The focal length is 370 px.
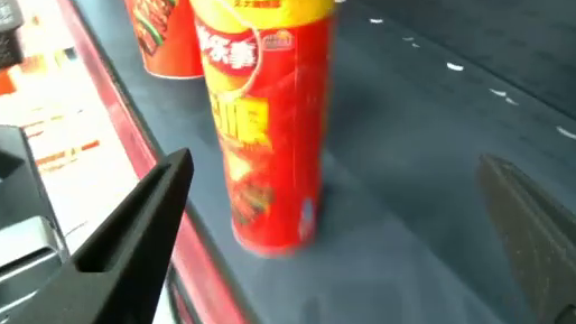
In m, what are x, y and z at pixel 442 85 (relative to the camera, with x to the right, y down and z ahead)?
(0.171, -0.084, 0.398)

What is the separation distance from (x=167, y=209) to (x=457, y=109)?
0.36 m

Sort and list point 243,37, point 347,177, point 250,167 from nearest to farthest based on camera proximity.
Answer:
1. point 243,37
2. point 250,167
3. point 347,177

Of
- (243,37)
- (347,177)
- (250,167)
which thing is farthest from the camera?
(347,177)

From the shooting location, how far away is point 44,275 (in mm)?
397

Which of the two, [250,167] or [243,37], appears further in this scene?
[250,167]

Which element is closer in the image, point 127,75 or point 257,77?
point 257,77

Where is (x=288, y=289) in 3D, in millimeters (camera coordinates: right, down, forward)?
(1, 90, 254)

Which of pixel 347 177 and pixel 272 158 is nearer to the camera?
pixel 272 158

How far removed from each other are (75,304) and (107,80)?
40.1 cm

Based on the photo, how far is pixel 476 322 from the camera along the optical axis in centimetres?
23.6

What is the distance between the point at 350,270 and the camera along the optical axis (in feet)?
0.87

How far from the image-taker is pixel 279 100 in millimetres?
181

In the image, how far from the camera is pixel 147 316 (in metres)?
0.09

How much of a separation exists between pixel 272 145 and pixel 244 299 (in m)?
0.12

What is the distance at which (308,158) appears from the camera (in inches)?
8.55

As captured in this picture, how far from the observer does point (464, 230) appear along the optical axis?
0.29 metres

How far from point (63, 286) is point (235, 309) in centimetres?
19.1

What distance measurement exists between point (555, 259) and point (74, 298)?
0.10 metres

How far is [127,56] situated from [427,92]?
35.4 centimetres

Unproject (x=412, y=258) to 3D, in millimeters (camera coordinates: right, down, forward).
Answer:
(95, 74, 271)

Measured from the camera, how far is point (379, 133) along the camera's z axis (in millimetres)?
372

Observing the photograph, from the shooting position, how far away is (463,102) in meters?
0.38
